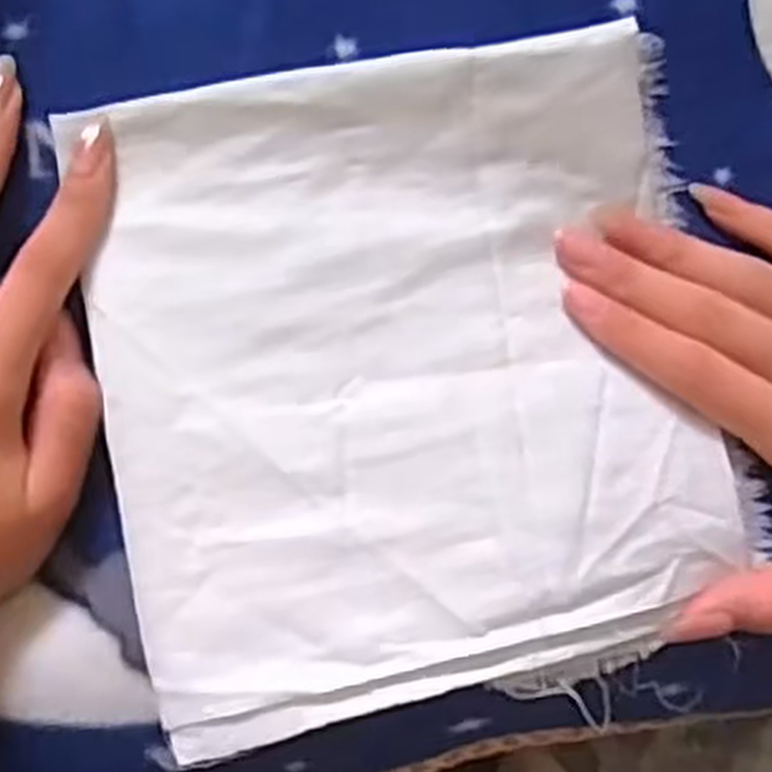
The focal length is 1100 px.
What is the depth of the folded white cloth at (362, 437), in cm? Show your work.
Opposite edges: (324, 64), (470, 684)
Physical size ≈ 19.7 cm
Size in pixels = √((470 - 324)² + (684 - 64)²) = 637 px
Depth = focal length × physical size / size in pixels = 1100 × 19.7 / 637 = 34.0 cm
